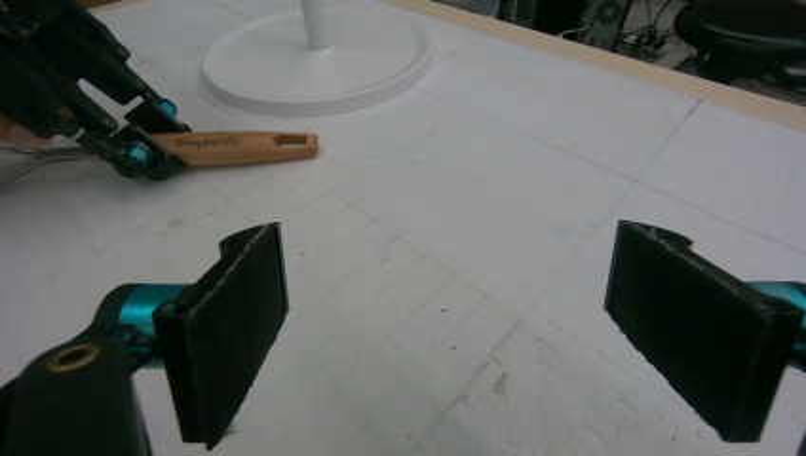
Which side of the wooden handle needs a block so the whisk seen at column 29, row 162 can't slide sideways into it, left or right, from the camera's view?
left
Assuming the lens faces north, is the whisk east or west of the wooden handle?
west
